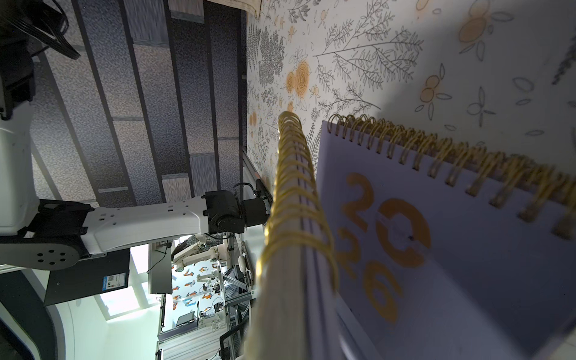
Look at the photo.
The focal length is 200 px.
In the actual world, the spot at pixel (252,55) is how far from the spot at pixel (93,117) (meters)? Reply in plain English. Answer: Going straight from the spot at pixel (252,55) to the spot at pixel (93,117) covers 0.448 meters.
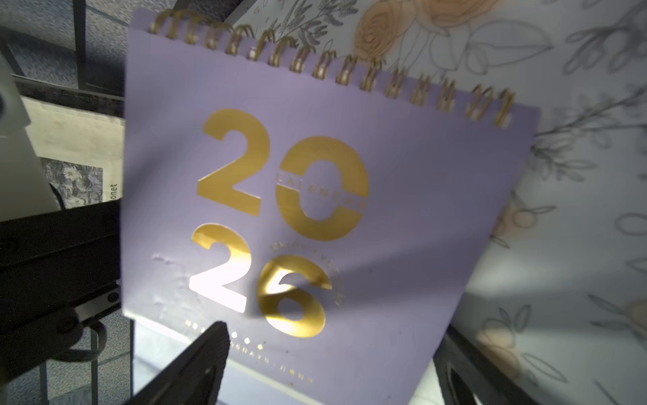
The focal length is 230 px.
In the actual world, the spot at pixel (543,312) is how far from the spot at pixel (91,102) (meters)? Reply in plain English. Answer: Going straight from the spot at pixel (543,312) to the spot at pixel (91,102) covers 0.640 meters.
